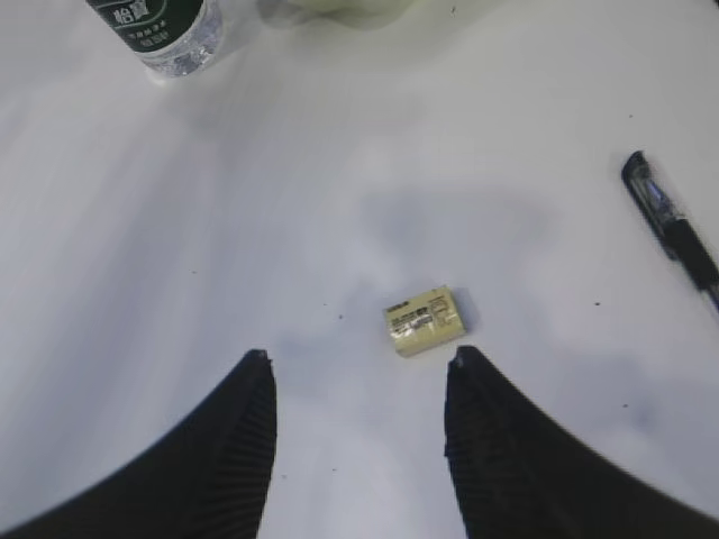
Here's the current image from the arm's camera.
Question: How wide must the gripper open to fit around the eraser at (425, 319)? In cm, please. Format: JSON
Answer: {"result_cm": 3.3}

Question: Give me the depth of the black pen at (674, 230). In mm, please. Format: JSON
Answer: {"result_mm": 232}

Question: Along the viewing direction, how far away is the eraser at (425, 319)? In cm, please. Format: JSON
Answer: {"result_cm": 24.6}

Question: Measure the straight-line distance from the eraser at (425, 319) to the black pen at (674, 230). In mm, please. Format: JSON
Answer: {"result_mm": 110}

